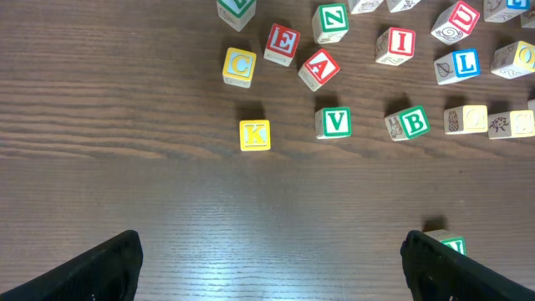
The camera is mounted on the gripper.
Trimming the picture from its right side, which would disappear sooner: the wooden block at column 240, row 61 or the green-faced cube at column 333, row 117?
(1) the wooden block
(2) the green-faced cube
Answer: 2
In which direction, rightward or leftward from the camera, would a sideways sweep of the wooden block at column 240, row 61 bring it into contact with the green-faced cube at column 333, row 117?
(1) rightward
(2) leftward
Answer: 1
